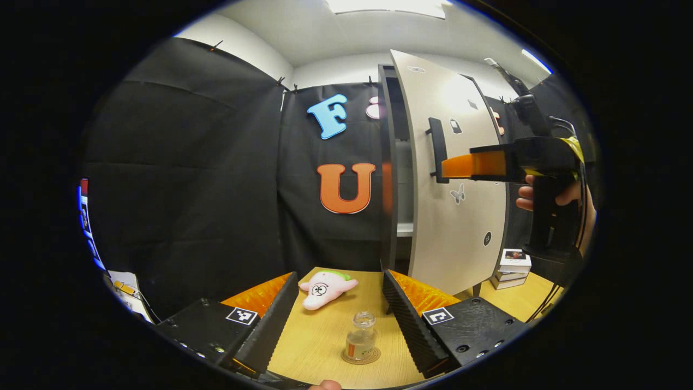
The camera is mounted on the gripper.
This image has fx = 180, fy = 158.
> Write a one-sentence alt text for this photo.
A fisheye view from a gripper shows a pink plush toy and a small glass bottle on a wooden table, with a cabinet and colorful letters on black cloth behind.
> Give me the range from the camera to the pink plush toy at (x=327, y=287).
~50.7cm
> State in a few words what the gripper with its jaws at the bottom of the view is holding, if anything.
nothing
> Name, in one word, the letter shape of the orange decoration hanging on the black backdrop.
U
